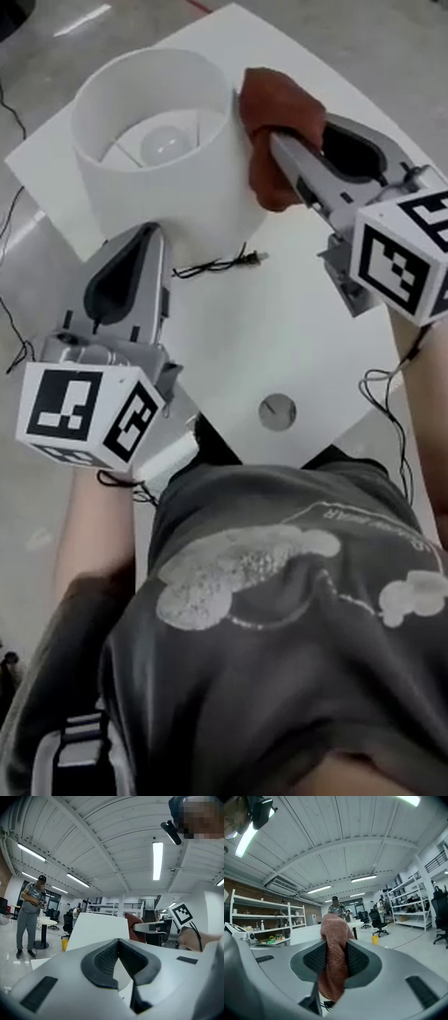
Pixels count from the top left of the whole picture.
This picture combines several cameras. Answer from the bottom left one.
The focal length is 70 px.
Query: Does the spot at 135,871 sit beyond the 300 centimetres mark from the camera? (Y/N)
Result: N.
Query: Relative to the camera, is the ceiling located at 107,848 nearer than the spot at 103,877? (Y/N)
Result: Y.
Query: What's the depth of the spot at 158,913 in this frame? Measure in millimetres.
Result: Somewhere near 4702 millimetres.
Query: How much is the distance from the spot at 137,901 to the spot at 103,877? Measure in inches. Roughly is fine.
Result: Around 156 inches, point to point.
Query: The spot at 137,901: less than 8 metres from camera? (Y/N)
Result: Y.
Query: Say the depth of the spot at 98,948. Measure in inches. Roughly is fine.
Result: Its depth is about 3 inches.
